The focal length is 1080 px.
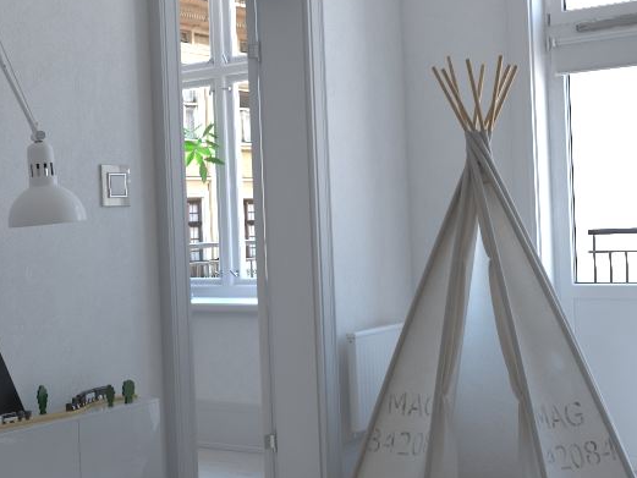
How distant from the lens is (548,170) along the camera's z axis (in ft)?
15.1

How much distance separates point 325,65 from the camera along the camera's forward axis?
4251mm

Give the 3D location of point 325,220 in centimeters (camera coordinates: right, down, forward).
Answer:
(3, -7, 423)

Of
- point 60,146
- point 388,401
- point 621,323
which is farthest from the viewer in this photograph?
point 621,323

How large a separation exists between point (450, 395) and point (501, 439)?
0.92ft

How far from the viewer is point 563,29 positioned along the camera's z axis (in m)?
4.58

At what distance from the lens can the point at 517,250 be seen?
12.7 ft

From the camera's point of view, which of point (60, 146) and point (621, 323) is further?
point (621, 323)

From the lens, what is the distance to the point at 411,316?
3.92 metres

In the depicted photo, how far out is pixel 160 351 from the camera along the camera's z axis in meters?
3.50

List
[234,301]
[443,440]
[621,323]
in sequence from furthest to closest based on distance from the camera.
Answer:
[234,301] → [621,323] → [443,440]

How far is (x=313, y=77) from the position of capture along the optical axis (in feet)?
13.7

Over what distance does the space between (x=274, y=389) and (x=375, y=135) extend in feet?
3.85

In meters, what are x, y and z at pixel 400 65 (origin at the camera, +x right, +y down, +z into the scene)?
(0.37, -0.78, 4.84)

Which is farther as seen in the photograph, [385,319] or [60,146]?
[385,319]

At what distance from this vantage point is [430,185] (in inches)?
189

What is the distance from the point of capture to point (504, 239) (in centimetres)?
389

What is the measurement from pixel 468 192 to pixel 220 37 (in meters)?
2.39

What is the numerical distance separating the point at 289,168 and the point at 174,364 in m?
1.08

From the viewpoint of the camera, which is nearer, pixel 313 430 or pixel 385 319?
pixel 313 430

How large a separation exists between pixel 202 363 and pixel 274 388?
134 cm

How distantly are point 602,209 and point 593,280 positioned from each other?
0.30 metres

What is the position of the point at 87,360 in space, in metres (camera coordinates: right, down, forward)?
(-0.69, 0.36, 3.23)
